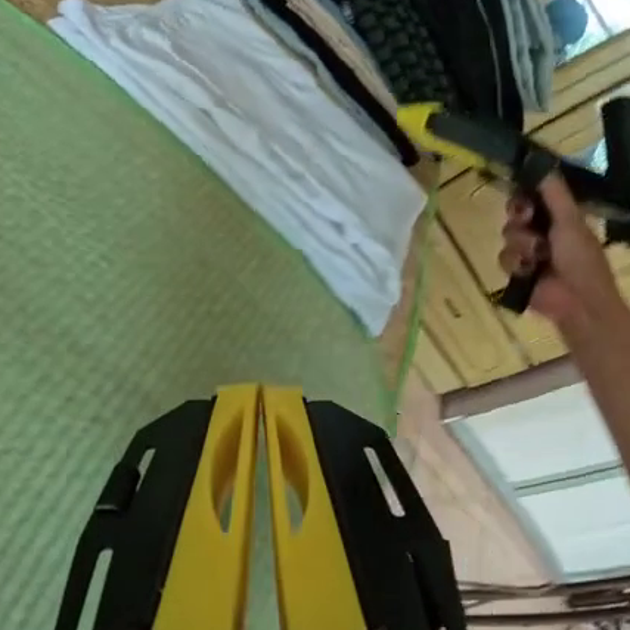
**How far is the spot at pixel column 466, row 282 located from the spot at pixel column 80, row 322 (mm)?**
1369 millimeters

**What is the Euclidean distance between the spot at pixel column 480, row 315 and the spot at pixel column 536, row 447 (mm)?**
664 millimeters

**Length of the straight line joining the spot at pixel column 213, row 291 and the spot at pixel column 47, row 114 (mm)?**
171 millimeters

**Tell me how far into the scene the spot at pixel column 80, row 322 sits, measured from the camera. (in mm)**
188 millimeters

**Does the spot at pixel column 466, row 282 appear closer to the camera than the spot at pixel column 213, row 291 in this picture? Yes or no?**
no

**Quick one: depth of the spot at pixel column 536, row 447 (mm)?**
1584 millimeters

**Which one is more in the foreground, the spot at pixel column 480, row 315 or the spot at pixel column 173, row 564?**
the spot at pixel column 173, row 564

